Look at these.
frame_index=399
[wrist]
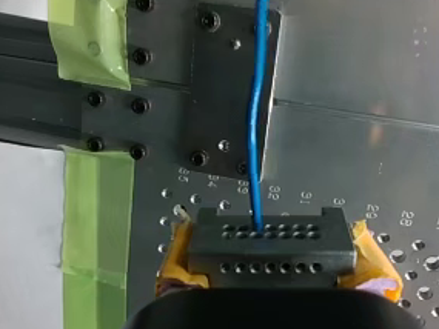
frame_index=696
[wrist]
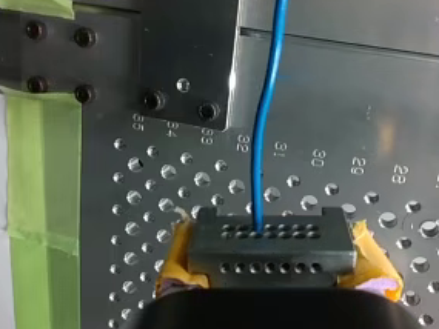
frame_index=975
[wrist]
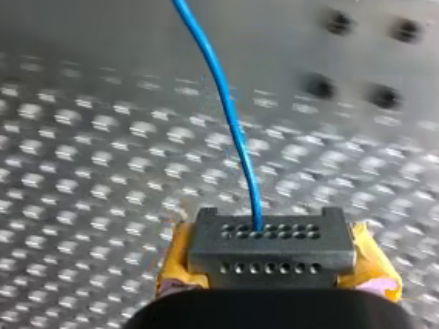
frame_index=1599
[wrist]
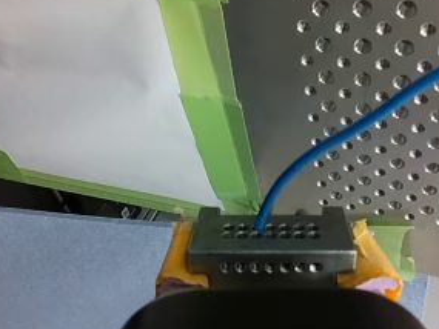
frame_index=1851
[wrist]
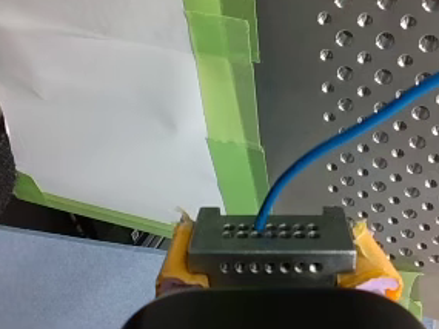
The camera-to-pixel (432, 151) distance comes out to 25.3 cm.
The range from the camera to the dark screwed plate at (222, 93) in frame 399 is 27.5 cm.
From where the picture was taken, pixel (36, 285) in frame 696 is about 31.7 cm away.
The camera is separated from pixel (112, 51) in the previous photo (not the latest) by 31.6 cm.
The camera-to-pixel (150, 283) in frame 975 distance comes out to 27.8 cm.
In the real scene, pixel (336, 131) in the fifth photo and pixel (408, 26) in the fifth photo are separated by 7.8 cm, point to point.
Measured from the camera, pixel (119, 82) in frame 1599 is 33.6 cm away.
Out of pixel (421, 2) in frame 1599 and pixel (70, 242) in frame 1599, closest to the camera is pixel (421, 2) in frame 1599.
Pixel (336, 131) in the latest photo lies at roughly 27.5 cm from the camera.
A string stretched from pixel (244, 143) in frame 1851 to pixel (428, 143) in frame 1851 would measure 12.1 cm.
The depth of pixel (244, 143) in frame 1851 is 31.9 cm.
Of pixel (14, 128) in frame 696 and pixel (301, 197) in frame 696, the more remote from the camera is pixel (14, 128) in frame 696.
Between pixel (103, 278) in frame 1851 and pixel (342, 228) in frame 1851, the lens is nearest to pixel (342, 228) in frame 1851.
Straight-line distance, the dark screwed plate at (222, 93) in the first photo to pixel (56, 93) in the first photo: 11.8 cm.
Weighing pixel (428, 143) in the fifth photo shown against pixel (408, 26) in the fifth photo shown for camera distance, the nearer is pixel (408, 26) in the fifth photo shown.
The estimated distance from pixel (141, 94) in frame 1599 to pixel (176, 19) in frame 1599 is 7.8 cm.
